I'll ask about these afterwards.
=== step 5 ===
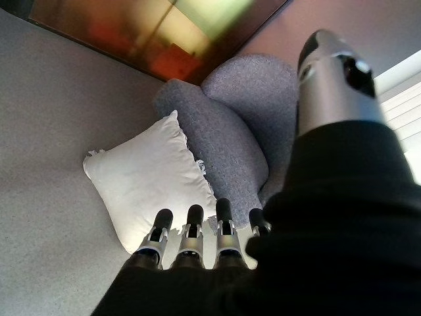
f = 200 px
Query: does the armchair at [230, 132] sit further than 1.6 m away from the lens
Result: Nope.
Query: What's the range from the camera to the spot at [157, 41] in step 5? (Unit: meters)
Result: Around 1.188 m.
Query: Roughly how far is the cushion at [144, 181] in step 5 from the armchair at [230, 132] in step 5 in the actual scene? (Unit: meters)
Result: Around 0.424 m.
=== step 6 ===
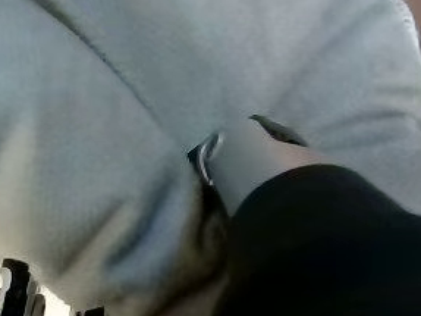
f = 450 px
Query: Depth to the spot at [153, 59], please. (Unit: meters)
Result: Around 0.090 m.
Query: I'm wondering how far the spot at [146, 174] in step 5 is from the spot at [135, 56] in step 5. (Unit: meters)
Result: Around 0.941 m.
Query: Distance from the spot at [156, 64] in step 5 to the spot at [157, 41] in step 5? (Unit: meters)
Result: Around 0.161 m.
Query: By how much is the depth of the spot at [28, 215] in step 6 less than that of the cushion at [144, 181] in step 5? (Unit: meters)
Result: 0.542 m.
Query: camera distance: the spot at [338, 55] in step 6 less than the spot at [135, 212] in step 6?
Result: Nope.
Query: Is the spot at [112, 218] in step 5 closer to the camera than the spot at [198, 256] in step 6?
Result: Nope.
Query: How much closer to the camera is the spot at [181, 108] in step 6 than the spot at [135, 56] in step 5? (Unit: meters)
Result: 1.128 m.
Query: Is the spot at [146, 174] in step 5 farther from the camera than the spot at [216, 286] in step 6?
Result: Yep.
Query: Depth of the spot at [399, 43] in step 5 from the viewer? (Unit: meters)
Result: Around 0.918 m.
